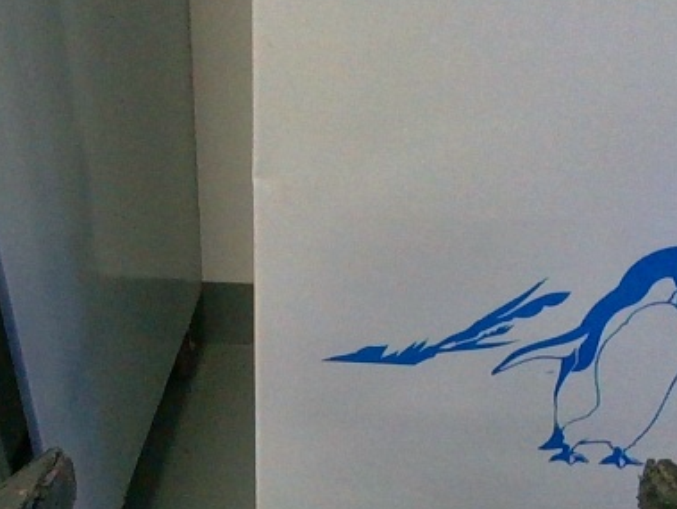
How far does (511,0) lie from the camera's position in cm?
28.5

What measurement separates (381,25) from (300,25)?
0.103ft

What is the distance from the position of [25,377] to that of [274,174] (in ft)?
0.755

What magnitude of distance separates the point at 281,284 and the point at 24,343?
189 mm

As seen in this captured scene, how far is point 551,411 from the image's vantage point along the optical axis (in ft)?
1.197

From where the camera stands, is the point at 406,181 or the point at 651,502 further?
the point at 406,181

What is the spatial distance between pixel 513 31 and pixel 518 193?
0.067 metres

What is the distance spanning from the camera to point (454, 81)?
298 mm

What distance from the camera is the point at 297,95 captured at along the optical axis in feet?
0.984

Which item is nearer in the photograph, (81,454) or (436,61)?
(436,61)

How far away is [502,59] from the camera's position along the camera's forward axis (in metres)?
0.293

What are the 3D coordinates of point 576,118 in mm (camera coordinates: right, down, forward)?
(96, -54, 302)

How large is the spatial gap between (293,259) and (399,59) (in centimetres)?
9.9

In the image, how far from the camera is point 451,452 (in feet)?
1.245

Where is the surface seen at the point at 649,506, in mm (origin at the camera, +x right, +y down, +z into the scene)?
(43, 34, 97)

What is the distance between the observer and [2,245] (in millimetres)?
392

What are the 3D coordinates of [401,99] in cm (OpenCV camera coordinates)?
(2.5, -6.3, 30.1)

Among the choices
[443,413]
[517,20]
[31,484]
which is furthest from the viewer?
[443,413]

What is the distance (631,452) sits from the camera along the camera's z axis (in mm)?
370

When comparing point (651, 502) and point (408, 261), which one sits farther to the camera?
point (408, 261)

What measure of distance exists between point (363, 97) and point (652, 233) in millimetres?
140

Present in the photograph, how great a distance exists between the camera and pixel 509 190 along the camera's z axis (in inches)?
12.45

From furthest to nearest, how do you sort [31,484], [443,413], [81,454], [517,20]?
[81,454]
[443,413]
[517,20]
[31,484]
